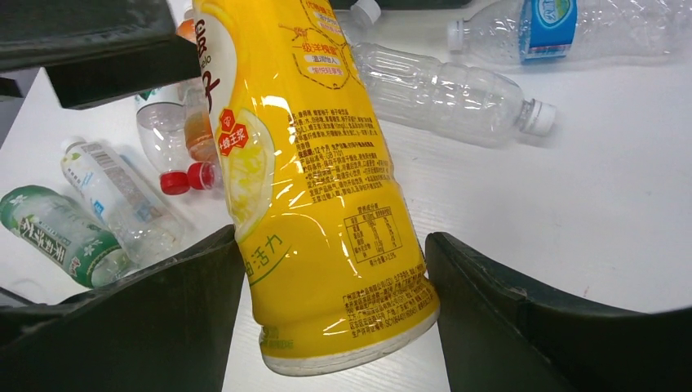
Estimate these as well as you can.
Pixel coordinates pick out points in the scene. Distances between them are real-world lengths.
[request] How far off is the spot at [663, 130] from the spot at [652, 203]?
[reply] Approx. 7.5 cm
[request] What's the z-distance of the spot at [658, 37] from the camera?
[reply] Approx. 36.0 cm
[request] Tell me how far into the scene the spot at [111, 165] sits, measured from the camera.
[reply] Approx. 42.1 cm
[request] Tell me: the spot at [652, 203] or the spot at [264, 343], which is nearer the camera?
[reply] The spot at [264, 343]
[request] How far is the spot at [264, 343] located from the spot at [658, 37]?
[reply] Approx. 47.8 cm
